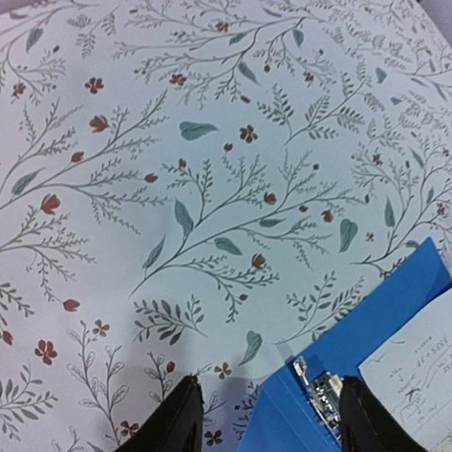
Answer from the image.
Estimate the straight-line distance from the gripper tips to the folder @ (x=286, y=429). Use cm. Return JSON. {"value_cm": 16.7}
How far is the diagram sheet @ (x=447, y=391) in front of your fingers, counting only the gripper's forward direction in cm? Return JSON. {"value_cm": 12.2}
What lateral correction lines the TCP up with the diagram sheet @ (x=447, y=391) in cm? Return JSON. Use signs: + is right. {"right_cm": 19.2}
